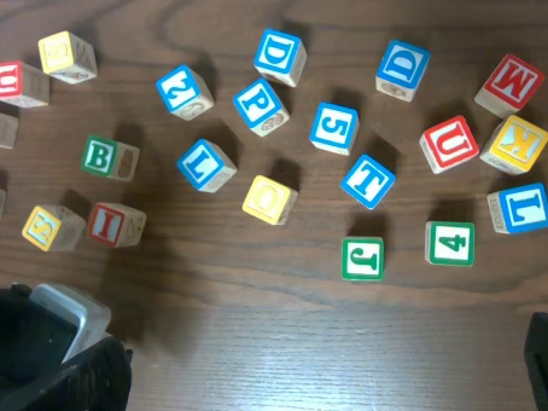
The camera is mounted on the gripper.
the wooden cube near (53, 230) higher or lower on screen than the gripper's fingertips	higher
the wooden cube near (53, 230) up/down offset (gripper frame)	76 mm down
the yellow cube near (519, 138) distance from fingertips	243 mm
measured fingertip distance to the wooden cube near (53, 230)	320 mm
